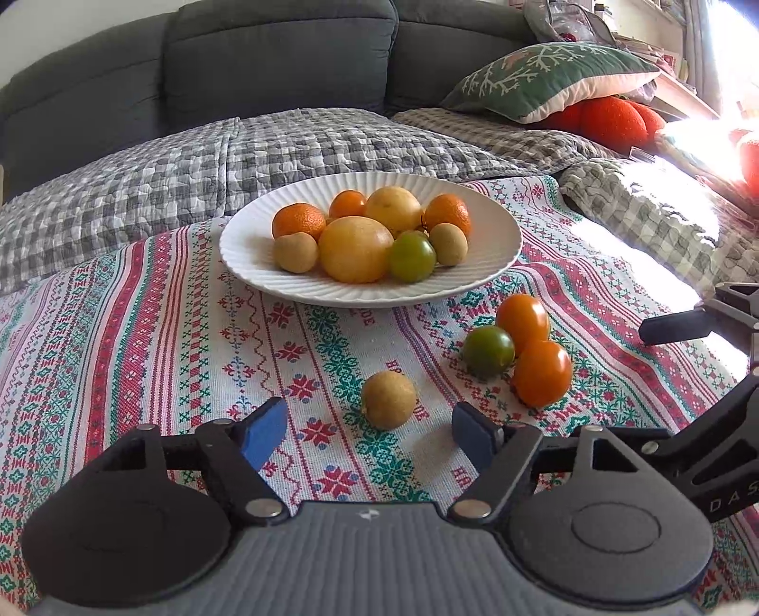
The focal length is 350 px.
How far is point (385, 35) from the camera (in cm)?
66.2
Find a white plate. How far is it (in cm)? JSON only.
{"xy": [246, 244], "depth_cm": 22.9}
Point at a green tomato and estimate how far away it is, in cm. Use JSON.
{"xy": [488, 347], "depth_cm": 17.1}
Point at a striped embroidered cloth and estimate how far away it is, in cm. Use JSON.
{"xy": [146, 332], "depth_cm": 19.9}
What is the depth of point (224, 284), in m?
0.231
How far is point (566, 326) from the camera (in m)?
0.205
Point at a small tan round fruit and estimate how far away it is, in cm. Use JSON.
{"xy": [388, 394], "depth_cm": 15.0}
